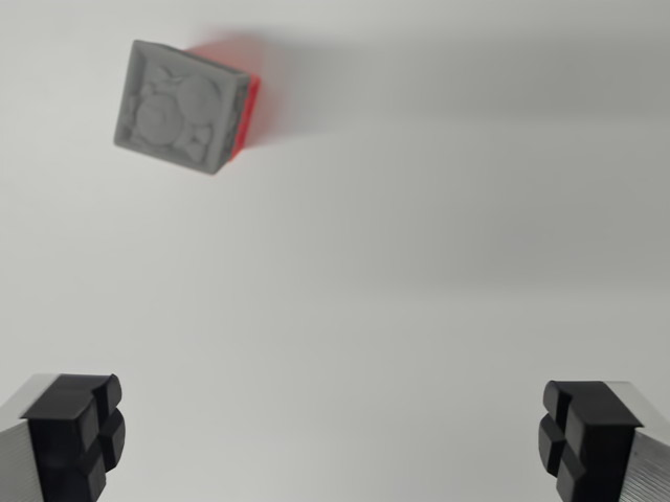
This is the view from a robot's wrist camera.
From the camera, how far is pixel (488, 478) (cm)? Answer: 48.6 centimetres
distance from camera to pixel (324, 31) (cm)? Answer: 36.6 centimetres
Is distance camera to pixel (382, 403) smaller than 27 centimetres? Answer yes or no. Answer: No
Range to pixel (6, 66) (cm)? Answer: 36.5 centimetres
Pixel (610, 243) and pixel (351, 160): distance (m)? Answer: 0.215 metres
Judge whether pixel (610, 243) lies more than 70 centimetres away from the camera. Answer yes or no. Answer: No
